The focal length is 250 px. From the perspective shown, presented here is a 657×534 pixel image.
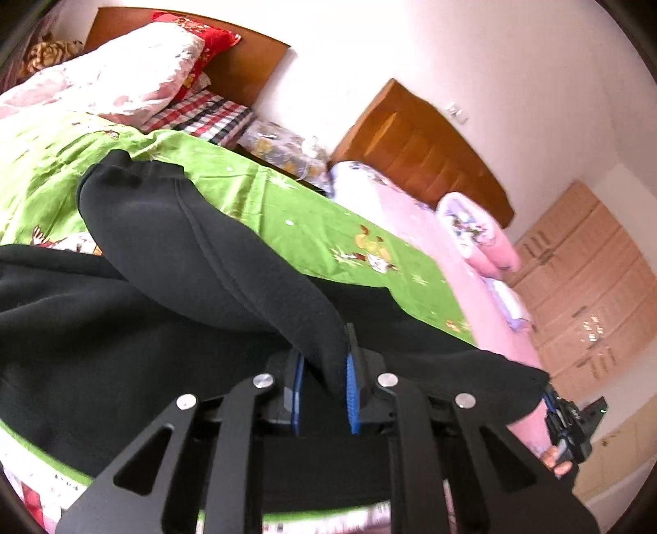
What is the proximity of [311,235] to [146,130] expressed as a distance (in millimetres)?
774

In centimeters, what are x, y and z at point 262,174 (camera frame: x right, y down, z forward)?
(-13.0, -19.5, 47.1)

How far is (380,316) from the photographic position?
0.360m

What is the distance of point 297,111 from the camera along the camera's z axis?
52.76 inches

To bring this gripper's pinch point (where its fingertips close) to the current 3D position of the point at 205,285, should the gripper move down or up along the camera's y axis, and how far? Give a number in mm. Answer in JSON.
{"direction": "up", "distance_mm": 24}

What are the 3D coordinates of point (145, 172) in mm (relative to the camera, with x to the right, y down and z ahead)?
(-240, -132, 253)

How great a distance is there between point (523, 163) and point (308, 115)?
6.433 feet

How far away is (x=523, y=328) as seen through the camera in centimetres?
142.8

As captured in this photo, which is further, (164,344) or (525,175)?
(525,175)

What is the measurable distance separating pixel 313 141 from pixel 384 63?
70.0 centimetres

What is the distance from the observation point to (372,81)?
122.9 cm

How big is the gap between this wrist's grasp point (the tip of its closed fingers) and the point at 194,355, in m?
0.130

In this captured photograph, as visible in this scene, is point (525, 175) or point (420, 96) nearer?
point (420, 96)

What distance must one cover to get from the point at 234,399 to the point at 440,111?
6.329ft

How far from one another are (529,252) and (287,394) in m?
3.250

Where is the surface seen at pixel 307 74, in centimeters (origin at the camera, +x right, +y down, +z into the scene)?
(-11.6, -117.3, 116.8)

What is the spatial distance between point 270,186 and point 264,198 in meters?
0.053

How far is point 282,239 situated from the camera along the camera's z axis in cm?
37.7

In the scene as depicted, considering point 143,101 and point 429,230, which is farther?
point 429,230

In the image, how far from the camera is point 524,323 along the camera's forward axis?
4.554 feet

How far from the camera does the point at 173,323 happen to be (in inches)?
7.48

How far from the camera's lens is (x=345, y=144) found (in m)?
1.456

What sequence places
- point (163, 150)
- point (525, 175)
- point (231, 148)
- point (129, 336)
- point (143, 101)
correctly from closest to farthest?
point (129, 336) → point (163, 150) → point (143, 101) → point (231, 148) → point (525, 175)

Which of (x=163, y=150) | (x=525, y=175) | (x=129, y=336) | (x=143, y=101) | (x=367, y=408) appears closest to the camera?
(x=367, y=408)

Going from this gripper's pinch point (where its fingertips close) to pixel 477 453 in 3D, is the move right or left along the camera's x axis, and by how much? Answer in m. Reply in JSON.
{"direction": "right", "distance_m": 0.038}

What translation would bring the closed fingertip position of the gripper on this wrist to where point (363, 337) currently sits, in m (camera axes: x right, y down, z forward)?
(0.046, 0.048, 0.183)

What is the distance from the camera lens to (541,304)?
78.82 inches
